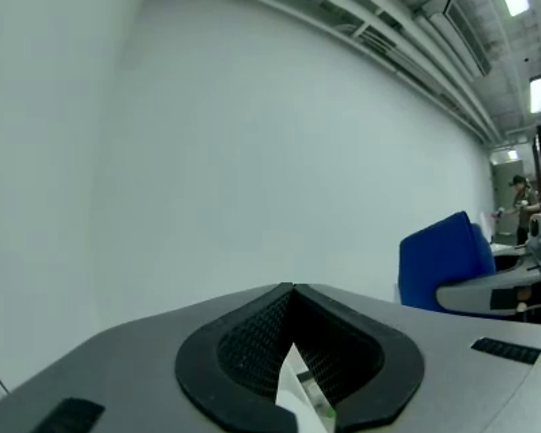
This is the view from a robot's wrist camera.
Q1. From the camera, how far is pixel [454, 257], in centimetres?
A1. 16.5 cm.

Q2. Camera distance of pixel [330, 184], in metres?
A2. 1.195 m.

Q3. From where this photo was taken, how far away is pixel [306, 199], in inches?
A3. 44.1 in.

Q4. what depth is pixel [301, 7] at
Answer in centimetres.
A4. 103.9 cm.

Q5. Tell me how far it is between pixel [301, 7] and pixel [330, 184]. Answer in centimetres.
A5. 139.3 cm.

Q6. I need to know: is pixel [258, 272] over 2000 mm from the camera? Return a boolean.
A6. False

